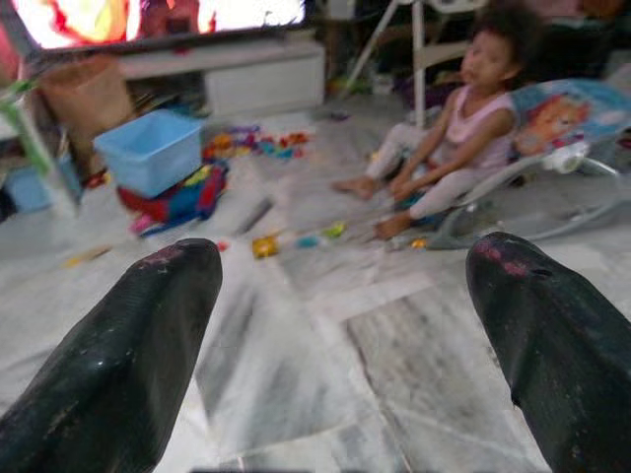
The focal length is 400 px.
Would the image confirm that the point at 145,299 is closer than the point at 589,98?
Yes

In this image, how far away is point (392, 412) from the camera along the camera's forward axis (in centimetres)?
93.7

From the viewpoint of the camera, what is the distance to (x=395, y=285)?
3.983ft

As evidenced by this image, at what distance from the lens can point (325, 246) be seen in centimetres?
132.1

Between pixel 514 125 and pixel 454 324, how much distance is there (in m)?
0.62

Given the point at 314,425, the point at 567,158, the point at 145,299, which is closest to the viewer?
the point at 145,299

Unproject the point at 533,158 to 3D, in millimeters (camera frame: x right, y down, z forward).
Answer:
(650, -233, 1207)

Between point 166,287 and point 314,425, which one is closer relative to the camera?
point 166,287

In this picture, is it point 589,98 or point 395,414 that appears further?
point 589,98

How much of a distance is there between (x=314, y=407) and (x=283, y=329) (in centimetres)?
22.6

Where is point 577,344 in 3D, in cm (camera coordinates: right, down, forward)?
(4.1, 1.7, 6.4)

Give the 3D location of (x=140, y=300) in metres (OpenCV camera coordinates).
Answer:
(-0.030, 0.011, 0.067)

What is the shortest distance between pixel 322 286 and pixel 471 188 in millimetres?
551

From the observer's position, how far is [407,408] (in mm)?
946

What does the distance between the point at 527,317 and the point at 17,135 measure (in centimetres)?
146.3

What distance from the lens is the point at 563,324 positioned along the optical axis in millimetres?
66

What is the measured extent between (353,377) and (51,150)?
3.947ft

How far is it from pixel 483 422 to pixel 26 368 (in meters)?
1.11

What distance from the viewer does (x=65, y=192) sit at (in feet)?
4.40

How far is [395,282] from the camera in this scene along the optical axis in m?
1.22

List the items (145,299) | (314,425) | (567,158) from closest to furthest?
(145,299), (314,425), (567,158)

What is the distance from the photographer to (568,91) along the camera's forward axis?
1.38m

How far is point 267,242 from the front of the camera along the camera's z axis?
51.43 inches
